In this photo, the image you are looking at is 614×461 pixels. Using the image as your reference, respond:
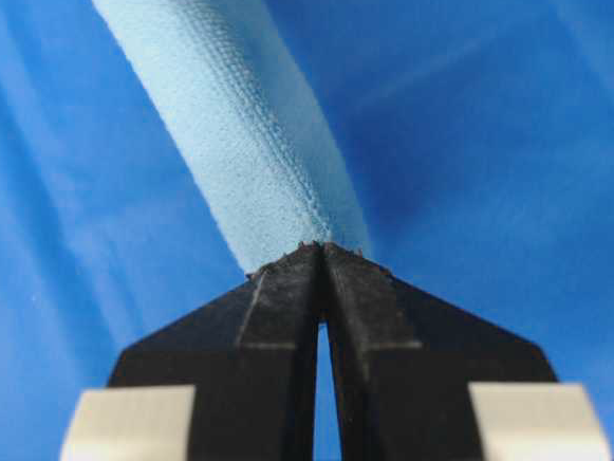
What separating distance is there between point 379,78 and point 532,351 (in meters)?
0.268

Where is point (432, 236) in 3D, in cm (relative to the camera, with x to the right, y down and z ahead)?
(5.8, 0.3, 31.7)

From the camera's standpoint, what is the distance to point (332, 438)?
301 mm

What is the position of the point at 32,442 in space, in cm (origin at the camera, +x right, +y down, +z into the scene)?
(-13.2, 10.2, 32.9)

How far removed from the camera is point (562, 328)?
0.299 meters

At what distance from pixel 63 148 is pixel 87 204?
0.110ft

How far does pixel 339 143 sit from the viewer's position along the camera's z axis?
333 mm

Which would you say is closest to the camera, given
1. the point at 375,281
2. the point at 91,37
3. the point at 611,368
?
the point at 375,281

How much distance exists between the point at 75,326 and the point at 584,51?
0.911ft

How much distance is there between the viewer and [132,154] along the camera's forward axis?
1.146 ft

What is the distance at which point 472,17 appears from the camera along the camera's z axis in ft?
1.098

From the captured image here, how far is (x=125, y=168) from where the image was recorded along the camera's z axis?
34.9 centimetres

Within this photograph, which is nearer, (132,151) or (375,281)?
(375,281)

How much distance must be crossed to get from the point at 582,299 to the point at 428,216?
7.6cm

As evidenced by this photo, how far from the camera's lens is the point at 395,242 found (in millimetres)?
319

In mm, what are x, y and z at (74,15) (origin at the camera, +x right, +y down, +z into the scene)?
(-126, -117, 373)

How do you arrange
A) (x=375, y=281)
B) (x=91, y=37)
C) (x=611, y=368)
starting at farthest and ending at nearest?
(x=91, y=37), (x=611, y=368), (x=375, y=281)

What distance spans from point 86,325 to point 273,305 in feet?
0.843

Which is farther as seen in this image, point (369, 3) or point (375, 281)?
point (369, 3)

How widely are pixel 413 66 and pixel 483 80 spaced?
34 millimetres

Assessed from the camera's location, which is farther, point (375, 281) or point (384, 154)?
point (384, 154)

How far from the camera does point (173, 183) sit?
0.343 metres

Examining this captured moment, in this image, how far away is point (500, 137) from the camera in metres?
0.321
